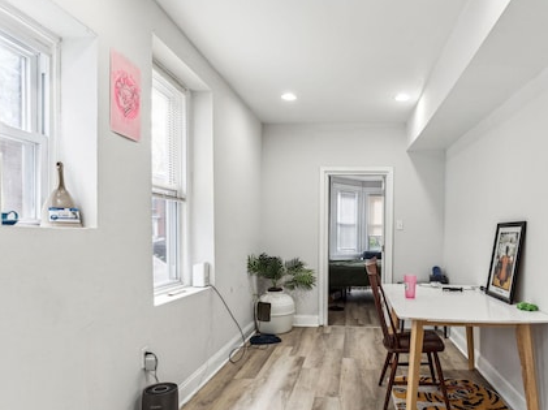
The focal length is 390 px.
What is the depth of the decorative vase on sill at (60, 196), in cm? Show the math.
Endpoints: (61, 161), (59, 226)
Actual span ~ 27.6 cm
Apparent span = sqrt((61 - 59)**2 + (226 - 161)**2) = 65 px
Depth = focal length * actual span / apparent span = 390 * 27.6 / 65 = 165.6 cm
